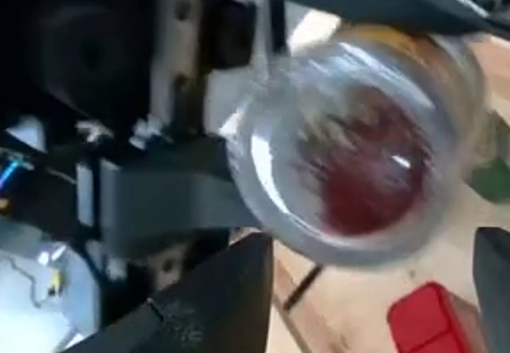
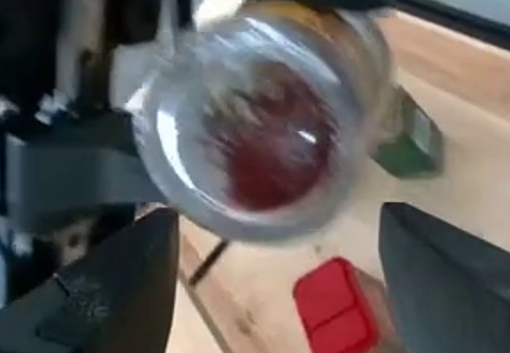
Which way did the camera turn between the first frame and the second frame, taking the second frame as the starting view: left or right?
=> left
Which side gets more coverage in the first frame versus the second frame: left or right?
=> left
